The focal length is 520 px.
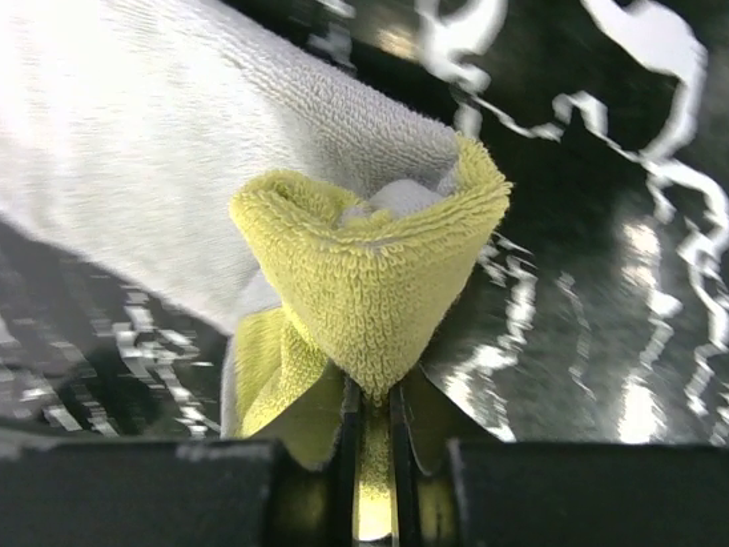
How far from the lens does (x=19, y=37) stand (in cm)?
15.4

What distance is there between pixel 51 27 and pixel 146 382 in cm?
17.3

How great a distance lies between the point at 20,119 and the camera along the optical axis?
0.169 m

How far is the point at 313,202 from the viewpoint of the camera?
0.119 meters

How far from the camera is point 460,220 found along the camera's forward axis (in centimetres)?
10.5

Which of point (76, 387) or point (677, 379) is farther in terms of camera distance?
point (76, 387)

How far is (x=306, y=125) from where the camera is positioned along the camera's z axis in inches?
5.54

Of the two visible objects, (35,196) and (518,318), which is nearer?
(518,318)

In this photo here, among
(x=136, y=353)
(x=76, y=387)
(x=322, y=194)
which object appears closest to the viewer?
(x=322, y=194)

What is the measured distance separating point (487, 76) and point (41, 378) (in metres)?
0.304

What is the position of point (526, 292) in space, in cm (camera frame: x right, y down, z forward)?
(5.0, 0.6, 15.9)

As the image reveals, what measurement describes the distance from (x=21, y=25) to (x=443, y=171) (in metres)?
0.128

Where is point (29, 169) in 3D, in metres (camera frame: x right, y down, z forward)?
(-0.113, -0.035, 0.179)

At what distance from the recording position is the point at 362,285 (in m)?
0.102

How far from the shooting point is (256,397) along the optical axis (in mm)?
165

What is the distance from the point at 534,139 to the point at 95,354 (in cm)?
24.3

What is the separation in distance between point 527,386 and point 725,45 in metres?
0.112

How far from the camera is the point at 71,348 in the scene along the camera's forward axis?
280mm

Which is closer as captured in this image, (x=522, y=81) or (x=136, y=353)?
(x=522, y=81)

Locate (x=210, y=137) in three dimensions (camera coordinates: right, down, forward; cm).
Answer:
(-4.5, -4.0, 15.5)

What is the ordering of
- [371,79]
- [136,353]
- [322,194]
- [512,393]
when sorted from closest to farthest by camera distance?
[322,194]
[371,79]
[512,393]
[136,353]

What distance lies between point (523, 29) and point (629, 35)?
24 mm

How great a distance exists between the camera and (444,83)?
139 mm
